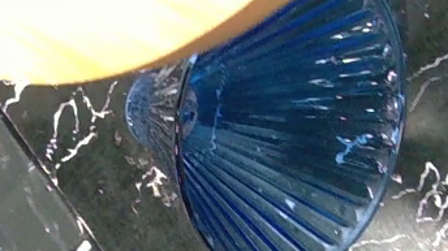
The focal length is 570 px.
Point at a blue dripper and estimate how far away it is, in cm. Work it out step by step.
Location: (292, 138)
Edge pixels: (184, 201), (405, 74)
Size in the image = sqrt((405 - 184)**2 + (201 - 74)**2) = 255 px
True size ~ 10.2 cm
Depth = focal length * true size / size in the image = 570 * 10.2 / 255 = 22.8 cm
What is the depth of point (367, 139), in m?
0.200
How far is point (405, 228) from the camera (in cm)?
20.3
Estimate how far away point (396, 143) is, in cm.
19.6
